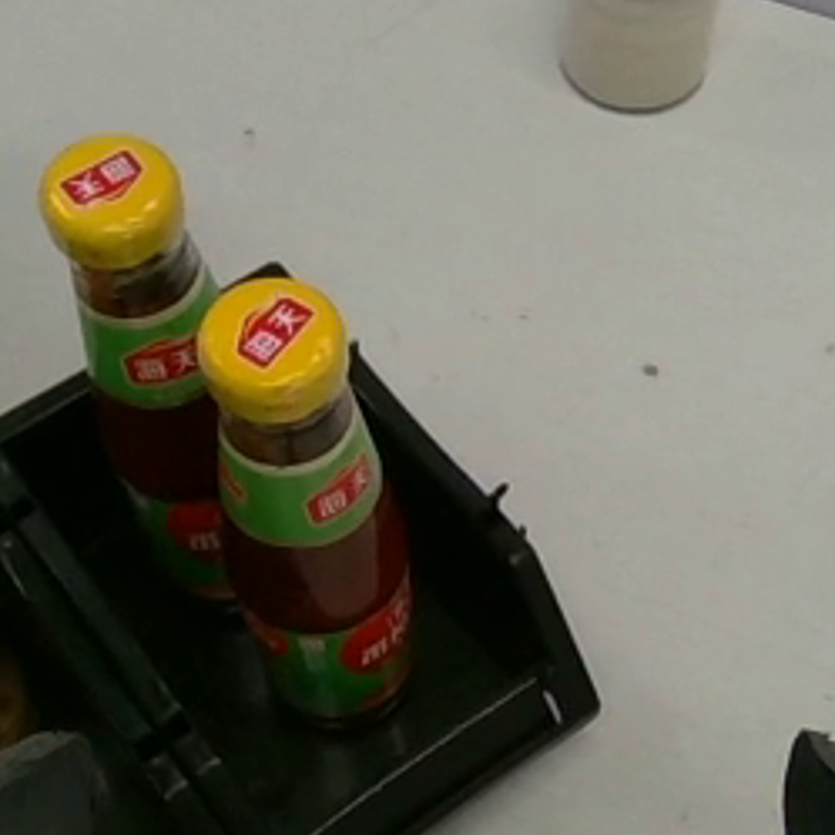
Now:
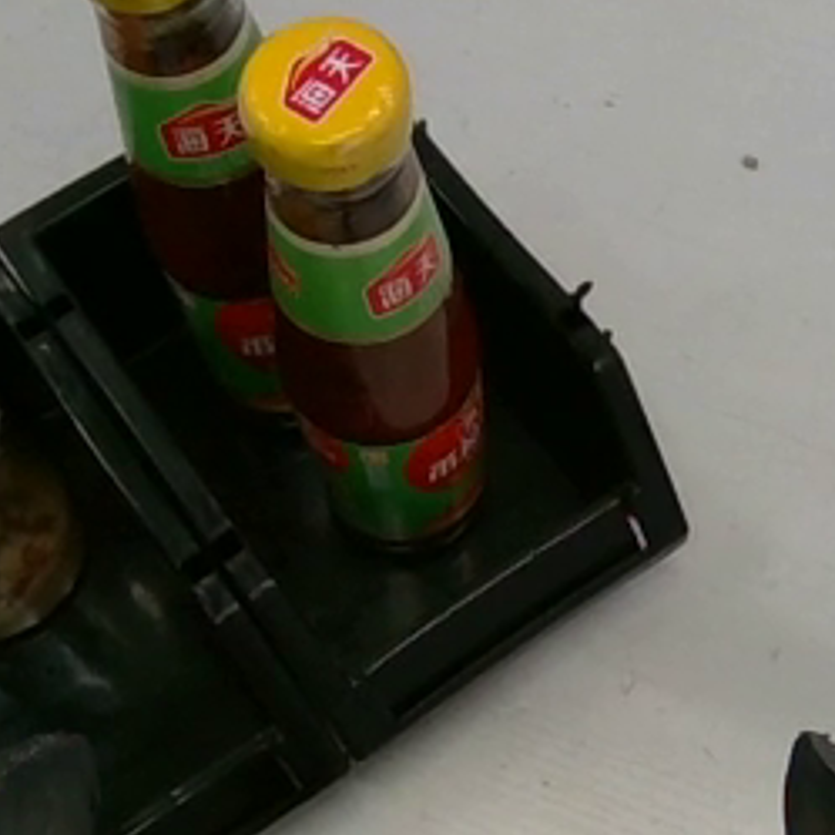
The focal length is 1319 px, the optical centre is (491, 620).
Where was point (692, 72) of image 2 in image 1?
[597, 289]
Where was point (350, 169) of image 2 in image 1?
[294, 405]
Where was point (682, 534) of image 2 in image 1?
[594, 709]
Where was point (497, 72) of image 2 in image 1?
[422, 289]
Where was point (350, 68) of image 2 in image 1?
[294, 322]
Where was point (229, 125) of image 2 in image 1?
[185, 357]
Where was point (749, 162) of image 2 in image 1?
[649, 370]
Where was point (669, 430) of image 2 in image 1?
[581, 612]
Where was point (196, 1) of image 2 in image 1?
[159, 258]
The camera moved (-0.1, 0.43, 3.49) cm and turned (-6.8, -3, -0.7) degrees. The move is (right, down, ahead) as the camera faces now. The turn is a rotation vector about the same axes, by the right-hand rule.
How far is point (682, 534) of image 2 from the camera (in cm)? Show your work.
In image 1: (594, 709)
Lens distortion: small
Without the rotation = (594, 709) rotated by (6.8, 3, 0.7) degrees = (664, 554)
Parallax in y = 554 − 534 = 20 px
Pixels from centre = 554 − 620 = -66 px
Depth = (focal length × move down − pixels from centre × move ahead) ÷ parallax = (1319 × 0.43 − (-66) × 3.49) ÷ 20 = (567.17 − (-230.34)) ÷ 20 = 797.51 ÷ 20 = 39.9 cm
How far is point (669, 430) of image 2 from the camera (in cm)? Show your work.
In image 1: (581, 612)
Lens distortion: small
Without the rotation = (581, 612) rotated by (6.8, 3, 0.7) degrees = (653, 456)
Parallax in y = 456 − 430 = 26 px
Pixels from centre = 456 − 620 = -164 px
Depth = (focal length × move down − pixels from centre × move ahead) ÷ parallax = (1319 × 0.43 − (-164) × 3.49) ÷ 26 = (567.17 − (-572.36)) ÷ 26 = 1139.53 ÷ 26 = 43.8 cm
